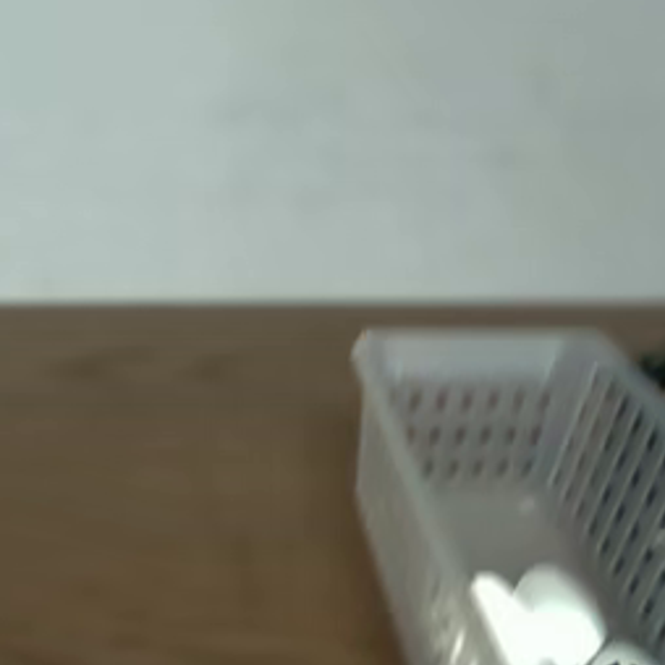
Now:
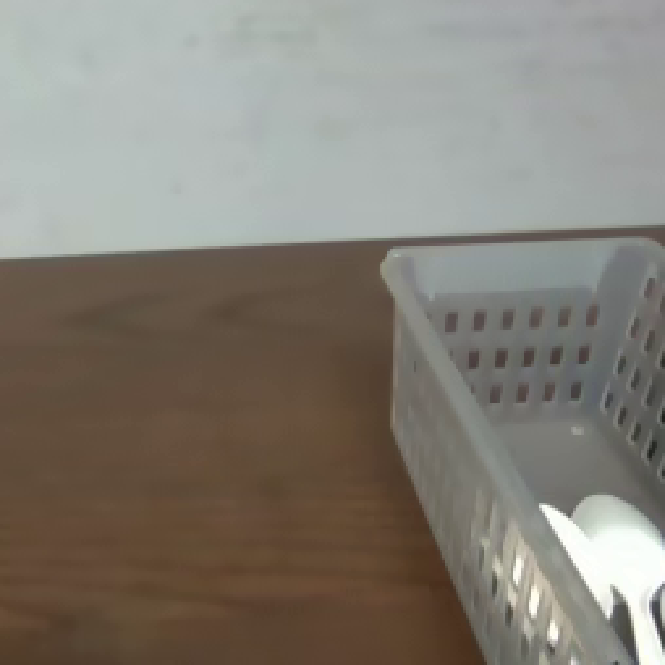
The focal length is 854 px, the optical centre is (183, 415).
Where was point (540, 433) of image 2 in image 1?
[492, 506]
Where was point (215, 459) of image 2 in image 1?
[191, 515]
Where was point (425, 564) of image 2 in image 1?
[380, 626]
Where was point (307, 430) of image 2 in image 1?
[278, 491]
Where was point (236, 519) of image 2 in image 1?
[208, 575]
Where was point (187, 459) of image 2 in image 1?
[165, 514]
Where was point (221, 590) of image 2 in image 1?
[191, 643]
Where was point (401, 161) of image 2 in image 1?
[379, 233]
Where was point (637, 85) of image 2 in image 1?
[600, 176]
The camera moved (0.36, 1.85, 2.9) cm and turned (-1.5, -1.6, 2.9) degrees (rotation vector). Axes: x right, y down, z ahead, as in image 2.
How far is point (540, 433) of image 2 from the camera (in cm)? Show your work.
Same point in image 1: (492, 506)
Lens distortion: small
Corrected for the turn = (492, 506) rotated by (1.5, 1.6, -2.9) degrees = (522, 468)
Shift in y = 468 − 433 = 35 px
Pixels from centre = 468 − 415 = 53 px
Depth = (focal length × move down − pixels from centre × move ahead) / shift = (854 × 1.85 − 53 × 2.9) / 35 = (1579.9 − 153.7) / 35 = 1426.2 / 35 = 40.7 cm
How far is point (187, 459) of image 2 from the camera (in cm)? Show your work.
Same point in image 1: (165, 514)
Lens distortion: small
Corrected for the turn = (165, 514) rotated by (1.5, 1.6, -2.9) degrees = (193, 492)
Shift in y = 492 − 459 = 33 px
Pixels from centre = 492 − 415 = 77 px
Depth = (focal length × move down − pixels from centre × move ahead) / shift = (854 × 1.85 − 77 × 2.9) / 33 = (1579.9 − 223.3) / 33 = 1356.6 / 33 = 41.1 cm
